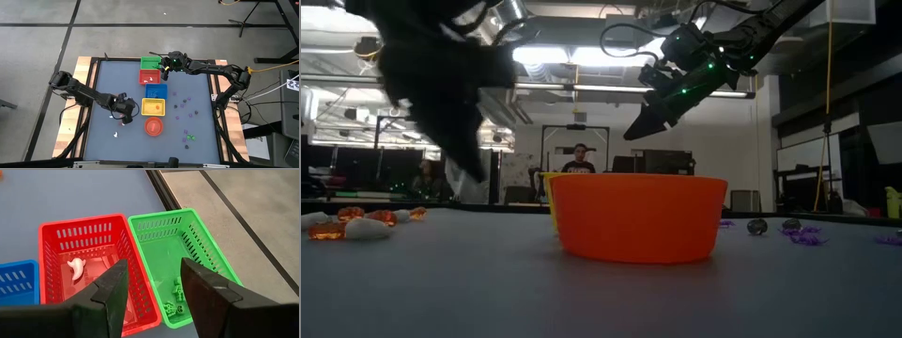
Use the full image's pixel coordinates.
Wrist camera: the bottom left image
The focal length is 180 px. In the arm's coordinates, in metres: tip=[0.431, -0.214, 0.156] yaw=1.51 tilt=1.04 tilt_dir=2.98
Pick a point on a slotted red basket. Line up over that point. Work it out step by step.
Slotted red basket: pixel (53, 236)
Spot straight below the gripper: (123, 328)
Gap right in the image ≈ -0.103 m
Gap up in the image ≈ 0.100 m
Image right, in the arm's axes = (cos(yaw), sin(yaw)) = (cos(1.51), sin(1.51)) = (0.061, 0.998)
Image up, in the arm's axes = (-sin(yaw), cos(yaw)) = (-0.998, 0.061)
Move = gap right · image right + gap up · image up = -0.103 · (0.061, 0.998) + 0.100 · (-0.998, 0.061) = (-0.106, -0.097) m
New position = tip + move = (0.431, -0.214) + (-0.106, -0.097) = (0.325, -0.311) m
Length of the move = √((-0.106)² + (-0.097)²) = 0.144 m
Lined up before the move (within 0.02 m)? 0.144 ≥ 0.02, so no
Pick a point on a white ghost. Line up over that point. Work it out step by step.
White ghost: pixel (77, 268)
Spot straight below the gripper: (123, 328)
Gap right in the image ≈ -0.069 m
Gap up in the image ≈ 0.069 m
Image right, in the arm's axes = (cos(yaw), sin(yaw)) = (cos(1.51), sin(1.51)) = (0.061, 0.998)
Image up, in the arm's axes = (-sin(yaw), cos(yaw)) = (-0.998, 0.061)
Move = gap right · image right + gap up · image up = -0.069 · (0.061, 0.998) + 0.069 · (-0.998, 0.061) = (-0.073, -0.065) m
New position = tip + move = (0.431, -0.214) + (-0.073, -0.065) = (0.358, -0.279) m
Length of the move = √((-0.073)² + (-0.065)²) = 0.098 m
Lined up before the move (within 0.02 m)? 0.098 ≥ 0.02, so no
